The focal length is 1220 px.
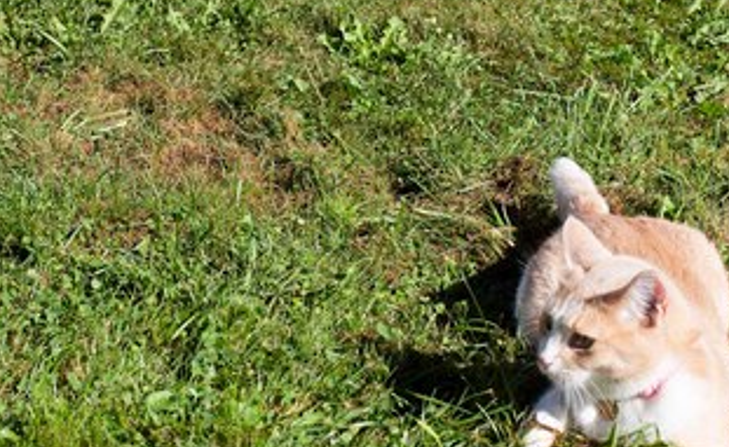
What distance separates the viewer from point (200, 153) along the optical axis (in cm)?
525

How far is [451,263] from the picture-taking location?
4481 mm

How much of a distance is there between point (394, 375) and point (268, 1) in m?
3.41

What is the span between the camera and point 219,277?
13.9 ft

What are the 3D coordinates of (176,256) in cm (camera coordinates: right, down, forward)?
(-66, 11, 433)

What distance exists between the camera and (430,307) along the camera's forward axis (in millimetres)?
4241

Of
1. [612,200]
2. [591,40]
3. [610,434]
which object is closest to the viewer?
[610,434]

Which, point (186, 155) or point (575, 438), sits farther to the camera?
point (186, 155)

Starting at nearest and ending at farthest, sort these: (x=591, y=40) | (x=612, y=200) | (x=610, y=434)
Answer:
(x=610, y=434) < (x=612, y=200) < (x=591, y=40)

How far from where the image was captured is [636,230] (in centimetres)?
398

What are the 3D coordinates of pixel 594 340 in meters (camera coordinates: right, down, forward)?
(0.60, 0.31, 3.21)

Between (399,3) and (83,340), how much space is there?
11.4 ft

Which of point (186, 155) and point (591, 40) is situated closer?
point (186, 155)

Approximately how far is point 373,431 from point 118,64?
9.68 feet

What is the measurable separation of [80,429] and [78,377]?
0.97 ft

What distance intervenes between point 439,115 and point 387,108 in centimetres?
24

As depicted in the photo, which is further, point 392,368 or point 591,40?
point 591,40

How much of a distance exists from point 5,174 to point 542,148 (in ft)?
7.05

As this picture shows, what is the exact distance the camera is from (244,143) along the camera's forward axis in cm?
531

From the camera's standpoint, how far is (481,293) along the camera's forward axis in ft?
14.4

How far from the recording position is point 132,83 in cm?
583

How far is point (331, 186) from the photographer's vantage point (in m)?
4.88

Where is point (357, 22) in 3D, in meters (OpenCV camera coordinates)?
(-0.04, -1.03, 6.19)
